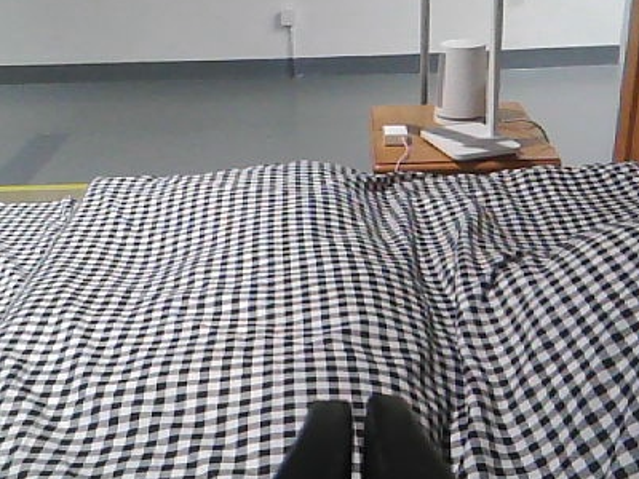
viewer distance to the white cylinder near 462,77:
1.854 m.
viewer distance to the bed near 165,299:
0.991 m.
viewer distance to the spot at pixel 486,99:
1.882 m.
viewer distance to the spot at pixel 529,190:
1.364 m.
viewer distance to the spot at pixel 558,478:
0.700 m.
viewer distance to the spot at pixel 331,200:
1.241 m.
